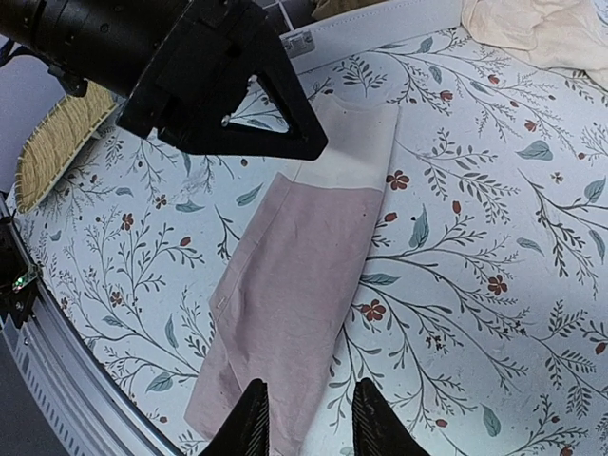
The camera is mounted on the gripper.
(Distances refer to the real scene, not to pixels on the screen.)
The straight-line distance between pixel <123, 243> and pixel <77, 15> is 24.1 cm.
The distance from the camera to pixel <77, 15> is 8.5 cm.
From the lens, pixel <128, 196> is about 30.2 cm away.
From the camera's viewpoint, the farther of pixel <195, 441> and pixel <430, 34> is pixel <430, 34>.
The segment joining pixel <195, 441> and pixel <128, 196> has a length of 24.3 cm.
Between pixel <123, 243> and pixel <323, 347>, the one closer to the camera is pixel <323, 347>.
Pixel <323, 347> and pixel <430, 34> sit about 30.0 cm from each other.
